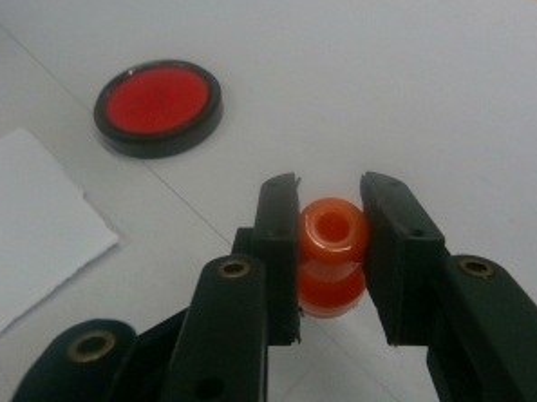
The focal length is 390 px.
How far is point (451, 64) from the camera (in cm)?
24.9
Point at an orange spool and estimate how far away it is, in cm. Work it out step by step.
Position in the image: (331, 221)
Edge pixels: (331, 316), (335, 198)
Size in the image = √((335 - 331)² + (316 - 198)²) = 118 px
Real size ≈ 2.9 cm
Depth = focal length × real size / size in the image = 390 × 2.9 / 118 = 9.6 cm
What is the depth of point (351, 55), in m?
0.26
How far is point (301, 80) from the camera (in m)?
0.24
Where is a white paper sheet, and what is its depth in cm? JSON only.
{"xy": [9, 232], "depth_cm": 17.8}
